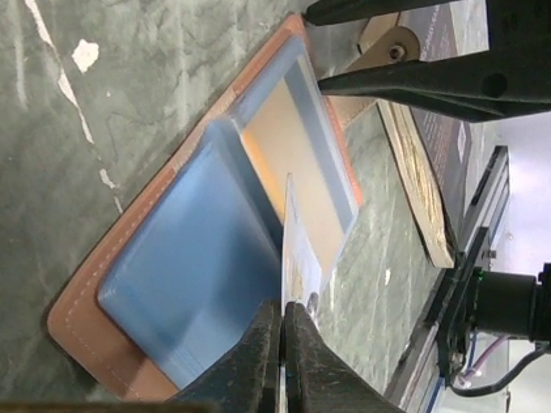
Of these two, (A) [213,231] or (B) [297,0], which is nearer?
(A) [213,231]

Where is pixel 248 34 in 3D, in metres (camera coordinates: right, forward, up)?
(-0.010, 0.192, 0.062)

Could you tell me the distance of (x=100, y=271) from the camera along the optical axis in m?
0.134

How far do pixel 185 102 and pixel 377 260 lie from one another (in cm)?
18.6

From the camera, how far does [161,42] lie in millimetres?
155

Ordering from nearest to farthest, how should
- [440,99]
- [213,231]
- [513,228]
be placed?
[213,231]
[440,99]
[513,228]

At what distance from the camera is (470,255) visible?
531mm

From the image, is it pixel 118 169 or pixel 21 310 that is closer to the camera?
pixel 21 310

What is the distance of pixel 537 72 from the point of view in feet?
0.517

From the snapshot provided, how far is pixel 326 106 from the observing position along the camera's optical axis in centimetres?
22.8

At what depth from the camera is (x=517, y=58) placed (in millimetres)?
163

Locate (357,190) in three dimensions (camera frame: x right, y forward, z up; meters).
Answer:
(0.043, 0.270, 0.008)

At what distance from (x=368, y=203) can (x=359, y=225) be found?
18 millimetres

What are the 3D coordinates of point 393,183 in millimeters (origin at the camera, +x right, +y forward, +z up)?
(76, 330, 14)

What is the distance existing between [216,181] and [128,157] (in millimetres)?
31

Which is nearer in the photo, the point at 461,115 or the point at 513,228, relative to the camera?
the point at 461,115

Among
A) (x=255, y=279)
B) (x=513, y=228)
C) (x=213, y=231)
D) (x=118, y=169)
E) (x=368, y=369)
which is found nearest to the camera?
(x=118, y=169)

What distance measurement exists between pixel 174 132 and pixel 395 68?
0.089 meters

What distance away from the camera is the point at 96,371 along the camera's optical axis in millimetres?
134

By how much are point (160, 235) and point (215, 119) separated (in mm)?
46

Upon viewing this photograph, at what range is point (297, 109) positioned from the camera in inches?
8.10

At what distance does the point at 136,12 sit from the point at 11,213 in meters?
0.067

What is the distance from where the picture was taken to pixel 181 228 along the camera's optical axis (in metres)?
0.153
